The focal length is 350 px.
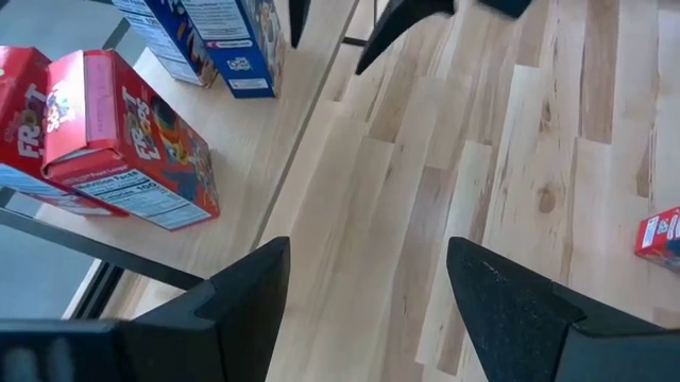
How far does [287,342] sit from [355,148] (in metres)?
0.254

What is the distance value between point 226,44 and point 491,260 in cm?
25.1

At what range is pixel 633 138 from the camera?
17.28 inches

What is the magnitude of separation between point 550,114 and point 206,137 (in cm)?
43.5

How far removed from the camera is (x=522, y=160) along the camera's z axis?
1.440 feet

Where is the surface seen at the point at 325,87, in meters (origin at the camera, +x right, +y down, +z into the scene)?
(-0.024, -0.156, 0.505)

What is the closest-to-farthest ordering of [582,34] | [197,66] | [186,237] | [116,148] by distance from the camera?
[116,148]
[186,237]
[197,66]
[582,34]

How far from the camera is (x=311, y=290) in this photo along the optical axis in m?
0.400

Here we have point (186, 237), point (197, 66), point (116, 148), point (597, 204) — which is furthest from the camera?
point (597, 204)

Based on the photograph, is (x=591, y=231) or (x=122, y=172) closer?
(x=122, y=172)

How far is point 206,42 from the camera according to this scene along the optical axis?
0.262 meters

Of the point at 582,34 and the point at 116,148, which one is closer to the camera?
the point at 116,148

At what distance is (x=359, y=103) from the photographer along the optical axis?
1.608 ft

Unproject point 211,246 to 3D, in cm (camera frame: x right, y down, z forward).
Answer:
(-10.4, 4.2, 27.4)

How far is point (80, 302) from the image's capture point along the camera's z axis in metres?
0.397

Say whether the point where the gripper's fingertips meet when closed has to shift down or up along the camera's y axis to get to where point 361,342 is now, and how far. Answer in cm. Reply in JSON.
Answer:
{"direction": "down", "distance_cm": 14.4}

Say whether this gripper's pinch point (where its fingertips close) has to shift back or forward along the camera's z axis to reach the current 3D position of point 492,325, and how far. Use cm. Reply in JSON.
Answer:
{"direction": "back", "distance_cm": 2.9}

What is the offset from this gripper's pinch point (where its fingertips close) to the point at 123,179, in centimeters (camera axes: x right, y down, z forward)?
(-13.3, -2.7, 8.2)

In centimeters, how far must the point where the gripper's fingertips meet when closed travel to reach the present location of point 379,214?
32.1

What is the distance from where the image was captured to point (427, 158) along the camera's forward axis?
17.73 inches

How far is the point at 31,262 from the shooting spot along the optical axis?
53.66 inches

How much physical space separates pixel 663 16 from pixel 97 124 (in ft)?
2.372

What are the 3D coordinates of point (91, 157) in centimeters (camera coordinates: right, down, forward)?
(-12.6, -1.8, 17.1)

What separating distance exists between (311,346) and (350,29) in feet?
1.512

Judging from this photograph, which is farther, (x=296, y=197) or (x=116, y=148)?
(x=296, y=197)

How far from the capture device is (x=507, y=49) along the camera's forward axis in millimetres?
506

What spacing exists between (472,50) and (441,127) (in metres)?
0.145
